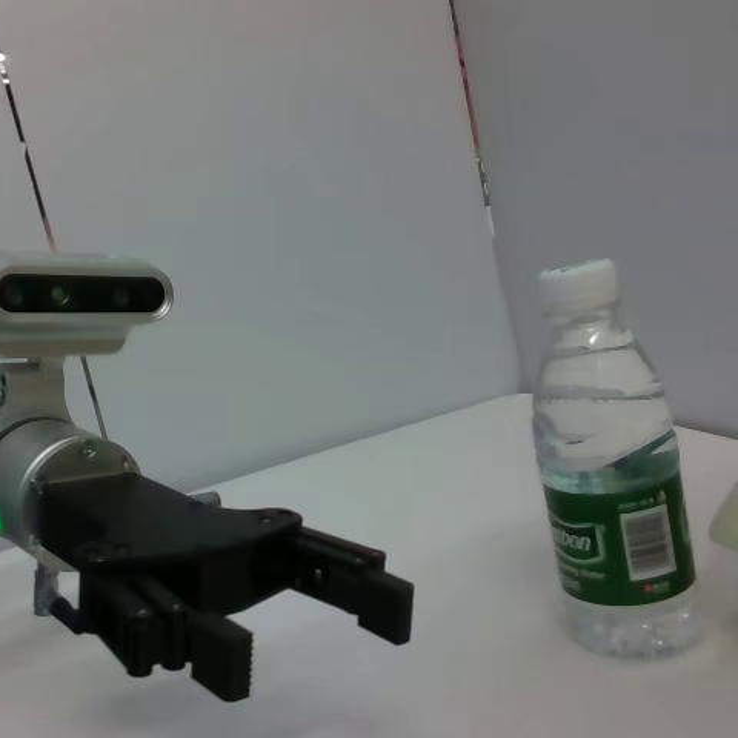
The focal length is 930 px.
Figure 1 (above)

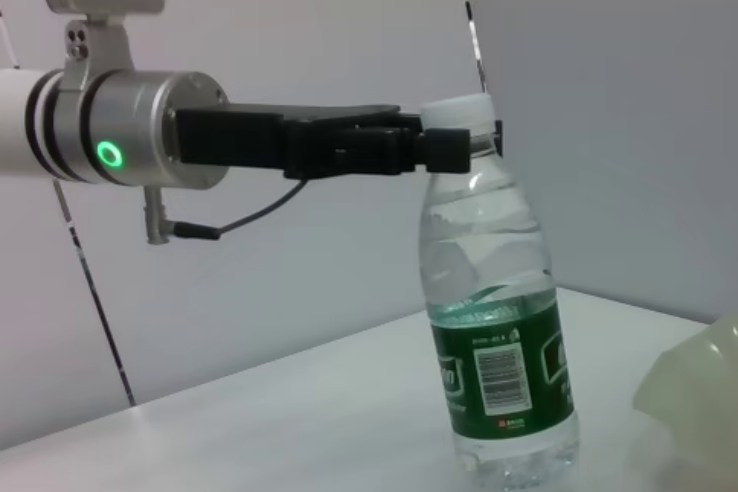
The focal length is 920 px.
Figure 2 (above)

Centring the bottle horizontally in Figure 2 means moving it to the left.
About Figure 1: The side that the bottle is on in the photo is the right.
